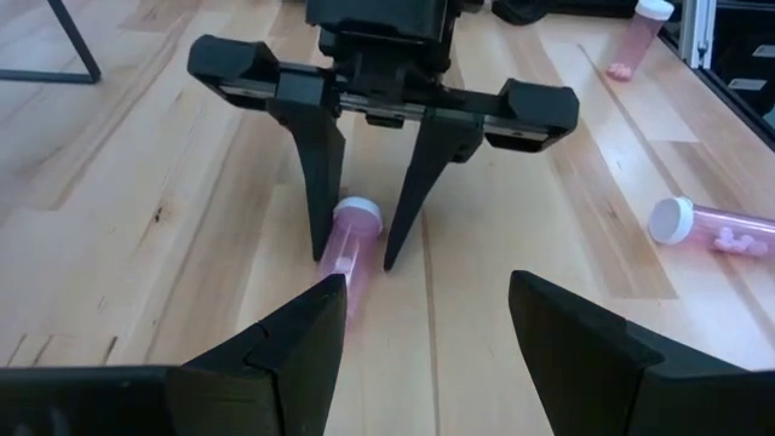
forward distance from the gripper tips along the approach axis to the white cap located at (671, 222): 0.109 metres
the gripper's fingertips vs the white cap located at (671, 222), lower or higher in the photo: lower
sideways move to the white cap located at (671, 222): right by 0.147 metres
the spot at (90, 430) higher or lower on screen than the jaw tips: lower
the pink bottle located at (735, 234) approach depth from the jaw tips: 0.108 metres
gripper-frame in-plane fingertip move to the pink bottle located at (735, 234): right by 0.184 metres, down by 0.026 metres
